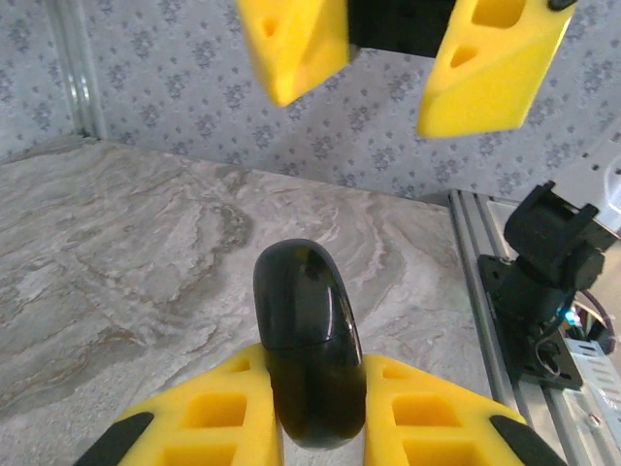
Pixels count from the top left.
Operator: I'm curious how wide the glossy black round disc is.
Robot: 2 cm.
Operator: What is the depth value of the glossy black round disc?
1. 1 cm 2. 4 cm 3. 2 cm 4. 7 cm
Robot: 4.
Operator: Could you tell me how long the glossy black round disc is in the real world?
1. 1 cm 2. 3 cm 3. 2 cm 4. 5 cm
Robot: 4.
